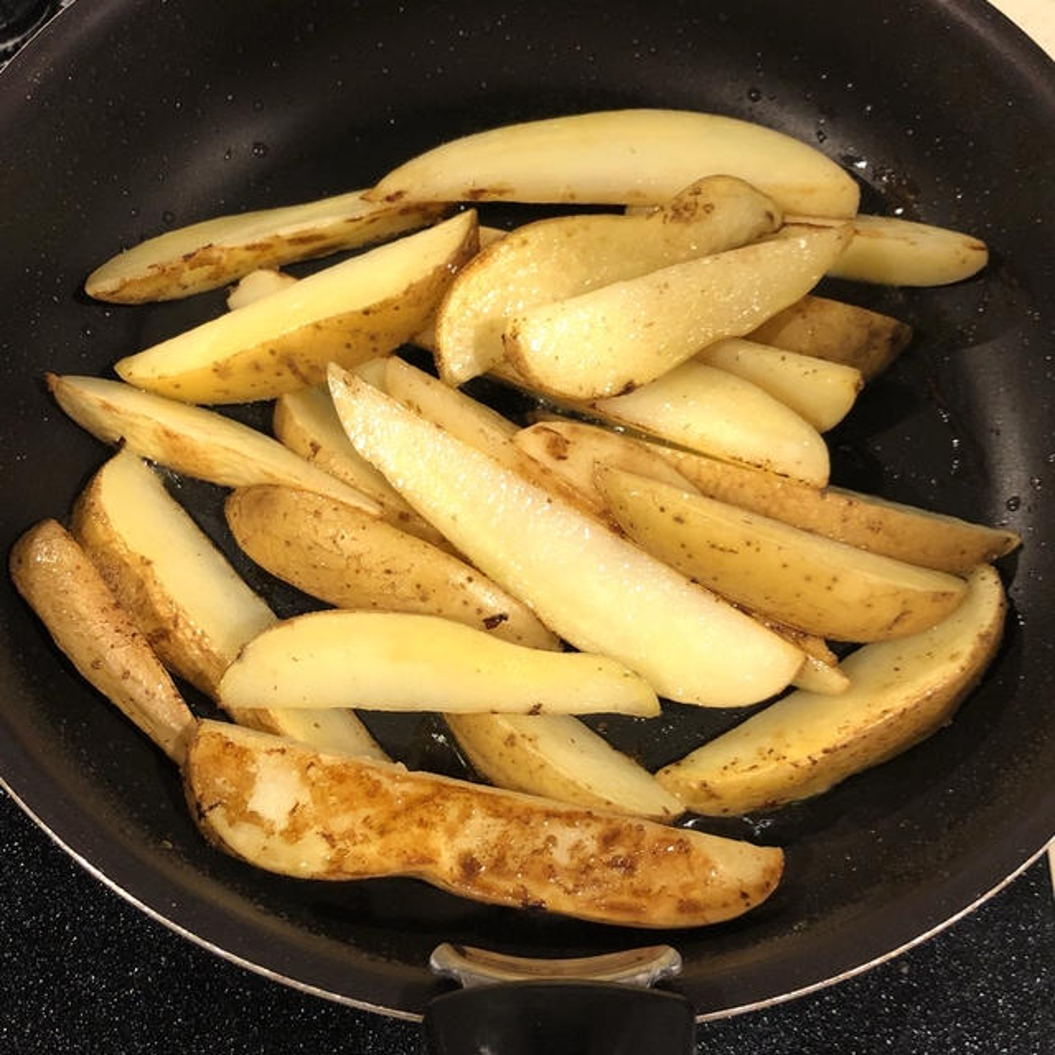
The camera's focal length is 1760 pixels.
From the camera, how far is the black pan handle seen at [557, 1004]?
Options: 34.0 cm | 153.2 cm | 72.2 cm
34.0 cm

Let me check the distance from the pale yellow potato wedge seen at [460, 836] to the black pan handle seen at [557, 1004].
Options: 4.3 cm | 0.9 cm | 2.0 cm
4.3 cm

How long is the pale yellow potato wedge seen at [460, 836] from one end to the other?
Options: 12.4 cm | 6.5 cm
12.4 cm

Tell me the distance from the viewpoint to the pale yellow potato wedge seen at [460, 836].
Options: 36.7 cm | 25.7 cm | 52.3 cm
36.7 cm

